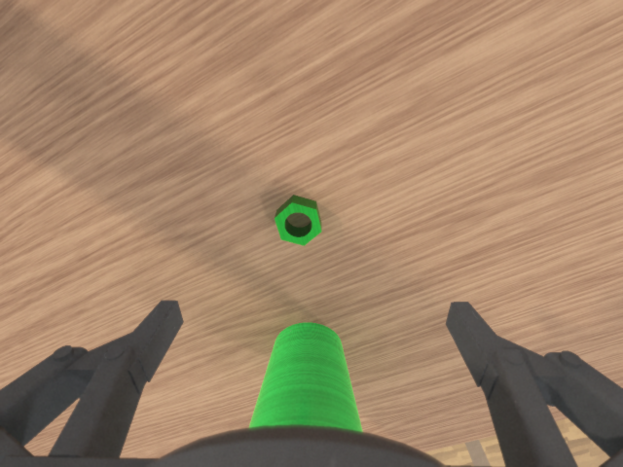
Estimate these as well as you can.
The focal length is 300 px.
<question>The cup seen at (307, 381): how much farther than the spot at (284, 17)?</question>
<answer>3.8 cm</answer>
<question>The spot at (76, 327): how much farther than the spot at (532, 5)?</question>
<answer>10.0 cm</answer>
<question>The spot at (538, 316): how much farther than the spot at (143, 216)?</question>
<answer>3.4 cm</answer>
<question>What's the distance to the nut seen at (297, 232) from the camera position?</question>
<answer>18.7 cm</answer>
